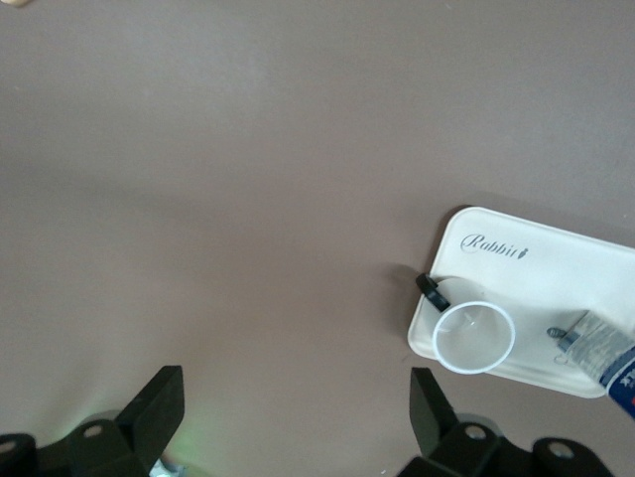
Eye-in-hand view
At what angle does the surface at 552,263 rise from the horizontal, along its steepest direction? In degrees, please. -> 1°
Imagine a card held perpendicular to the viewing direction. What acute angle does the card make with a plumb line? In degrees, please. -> 74°
